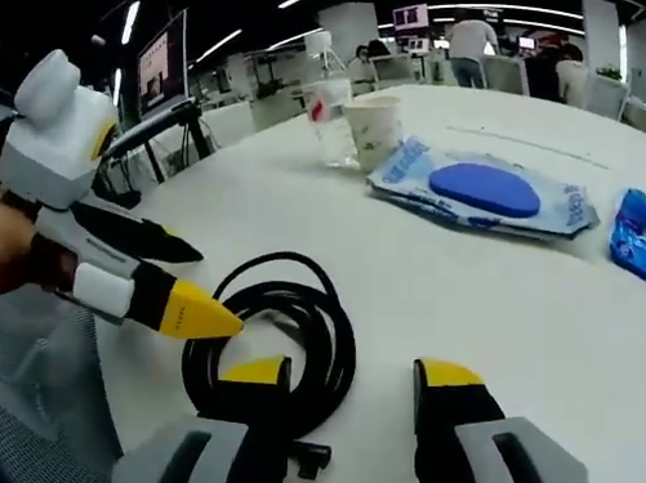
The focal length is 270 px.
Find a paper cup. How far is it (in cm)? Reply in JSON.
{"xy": [375, 120], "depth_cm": 26.2}
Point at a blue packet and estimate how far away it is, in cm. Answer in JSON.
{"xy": [566, 213], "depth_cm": 17.6}
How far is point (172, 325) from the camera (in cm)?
11.3
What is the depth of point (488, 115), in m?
0.486
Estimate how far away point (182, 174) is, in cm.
49.0
